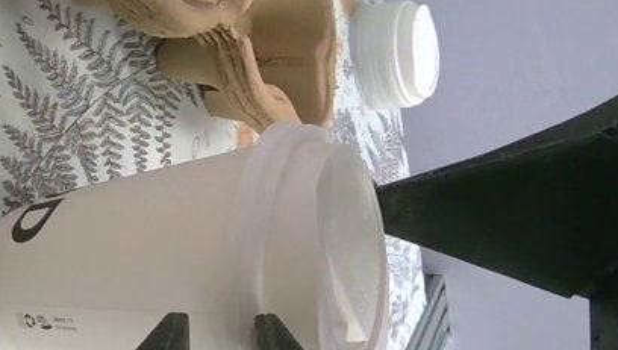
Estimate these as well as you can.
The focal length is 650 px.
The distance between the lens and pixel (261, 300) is 15.8 cm.
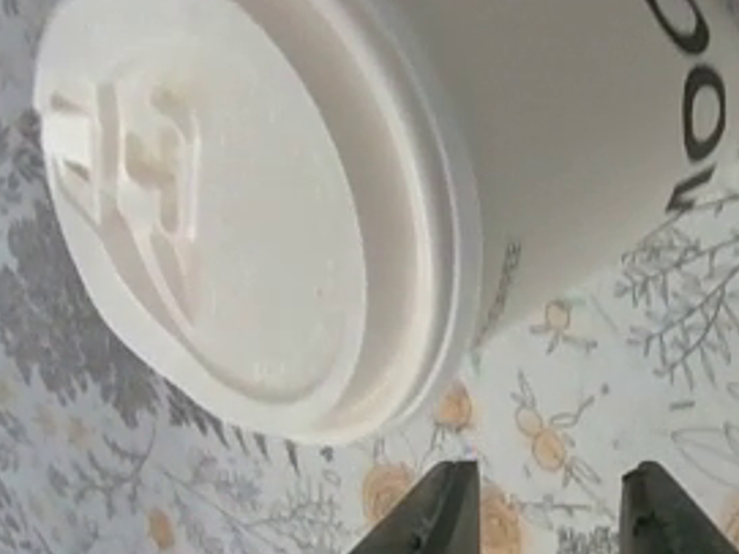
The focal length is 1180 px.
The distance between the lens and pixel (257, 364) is 19.8 cm.
